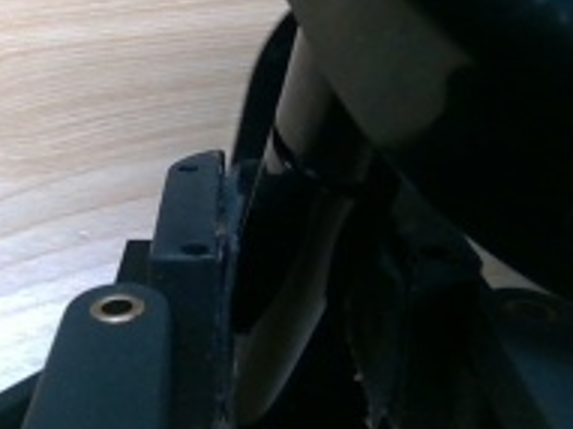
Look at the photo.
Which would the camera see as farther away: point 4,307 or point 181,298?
point 4,307

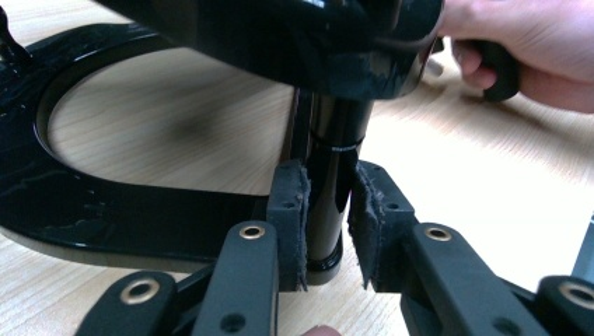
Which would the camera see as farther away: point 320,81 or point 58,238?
point 58,238

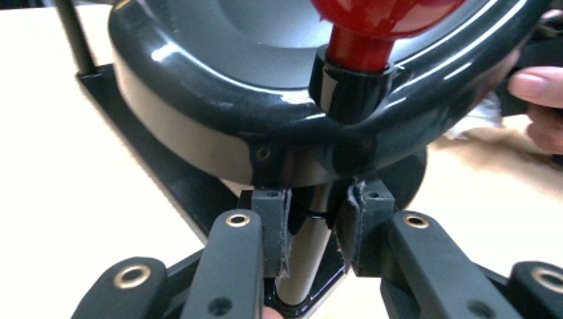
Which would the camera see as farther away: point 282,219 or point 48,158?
point 48,158

